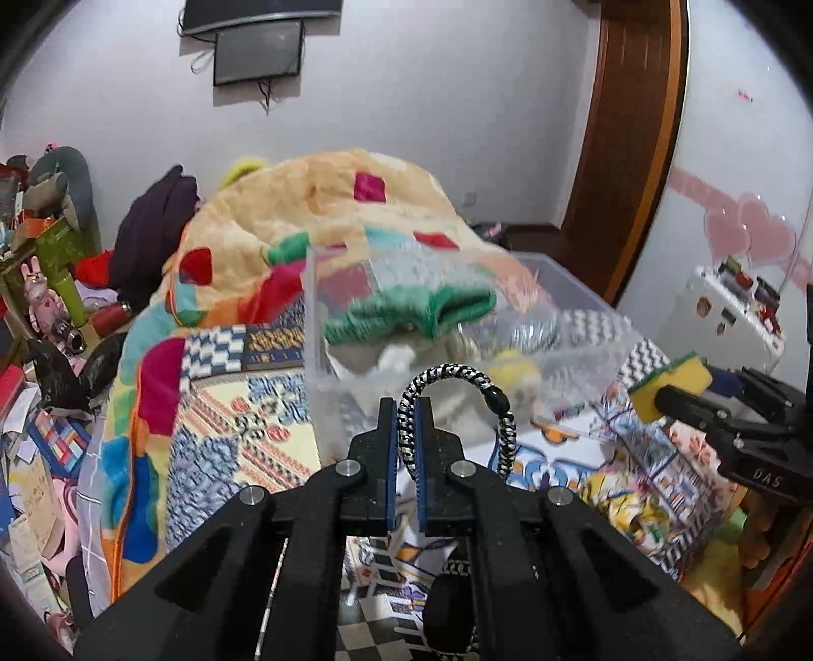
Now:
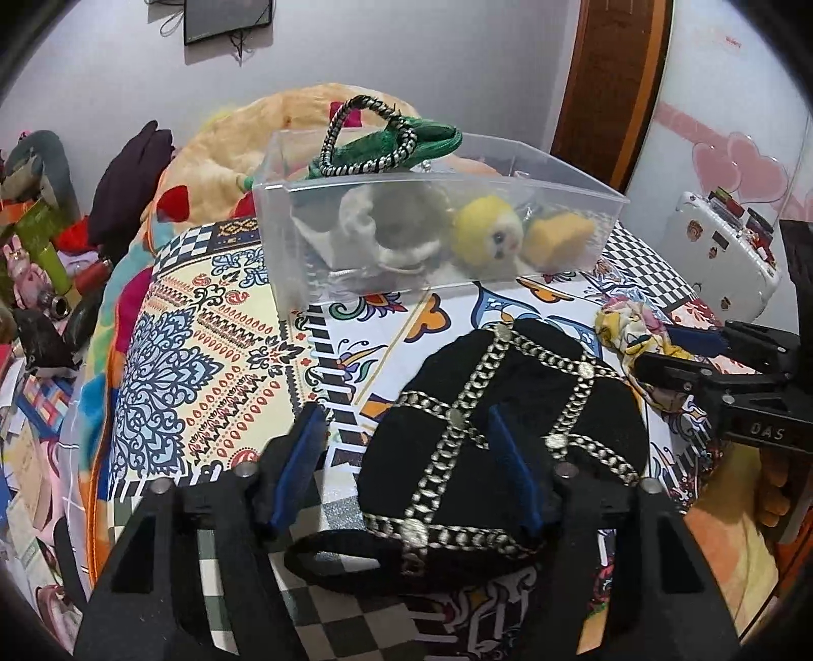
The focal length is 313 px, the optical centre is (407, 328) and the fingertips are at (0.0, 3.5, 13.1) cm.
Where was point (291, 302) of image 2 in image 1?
[331, 449]
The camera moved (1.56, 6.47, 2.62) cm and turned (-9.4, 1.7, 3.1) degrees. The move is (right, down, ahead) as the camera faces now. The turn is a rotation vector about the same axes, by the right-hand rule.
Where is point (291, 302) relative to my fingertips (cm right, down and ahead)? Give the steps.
In image 1: (331, 449)
Lens distortion: too large to triangulate
Estimated depth ≈ 16.4 cm
Right of the camera ≈ -6.4 cm
Down from the camera ≈ -1.4 cm
From the fingertips = (right, down, depth) − fingertips = (-6.4, -1.4, 16.4) − (0.0, 3.5, 13.1) = (-6.4, -4.9, 3.3) cm
Between the fingers? no
